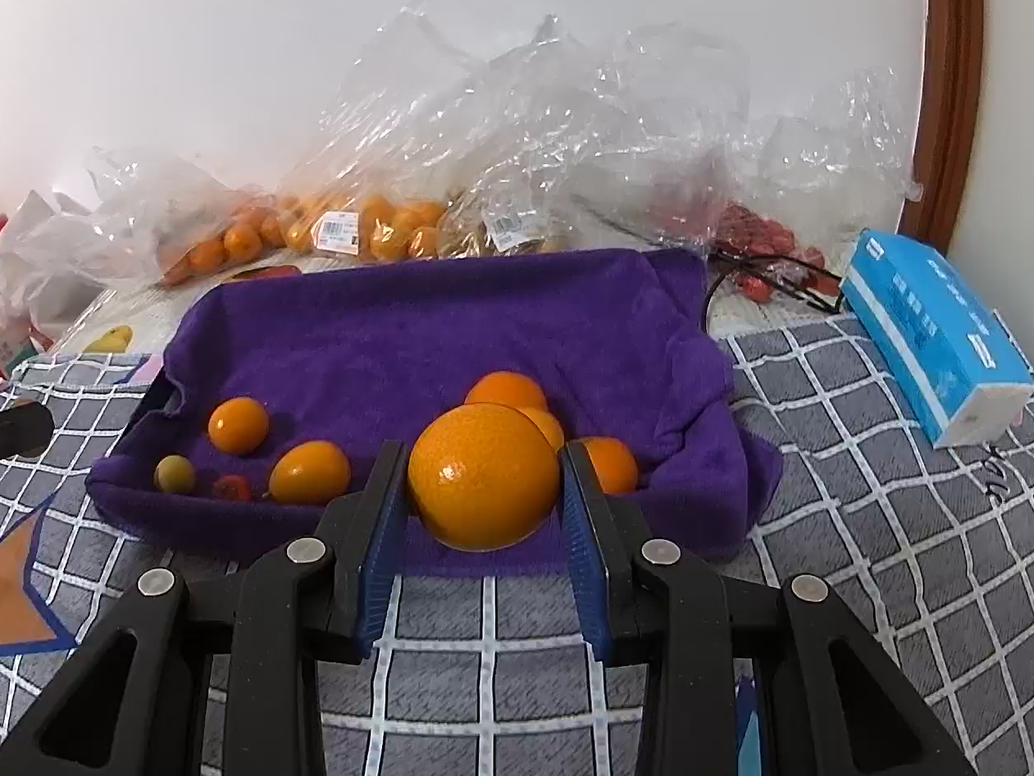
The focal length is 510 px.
Operator: To spot the small round fruit at column 239, row 422 near the end of an edge-to-edge sweep of the photo, should the sweep begin at the right or left edge?
Robot: Right.
Operator: To drag a cursor across this photo from the oval fruit at column 485, row 473 to the small round fruit at column 239, row 422, which way would you move the mouse, right or left?
Robot: Left.
Operator: Sorting objects by depth in ascending order, with depth measured from the camera, which comes first, the oval fruit at column 485, row 473 or the small round fruit at column 239, row 422?
Robot: The oval fruit.
Operator: Would you need to subtract from the tiny fruit at column 175, row 477's x-coordinate to reach the centre's x?
Robot: No.
Operator: Turn the photo upside down with a half-turn. Is the tiny fruit at column 175, row 477 then to the right or left of the oval fruit at column 485, row 473?
Robot: Right.
